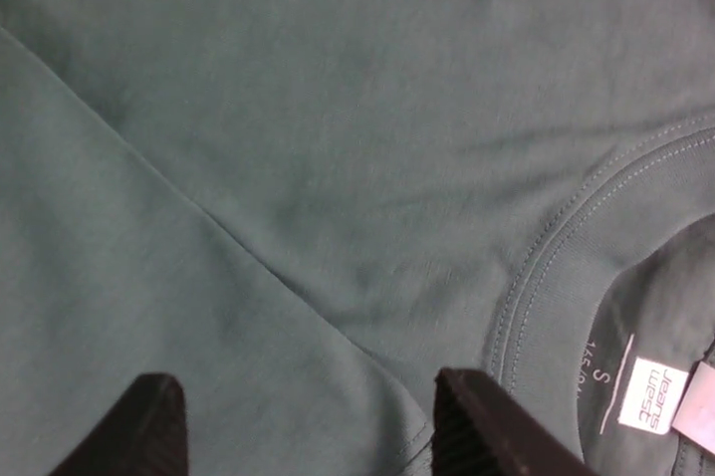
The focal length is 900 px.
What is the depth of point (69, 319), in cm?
26.1
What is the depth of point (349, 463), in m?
0.253
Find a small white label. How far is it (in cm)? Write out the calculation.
Position in the image: (656, 383)
Edge pixels: (641, 430), (663, 364)
Size in pixels = √((663 - 641)² + (430 - 364)²) = 70 px
True size ≈ 1.9 cm
Depth = focal length · true size / size in pixels = 900 · 1.9 / 70 = 24.4 cm
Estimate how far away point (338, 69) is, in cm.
27.2
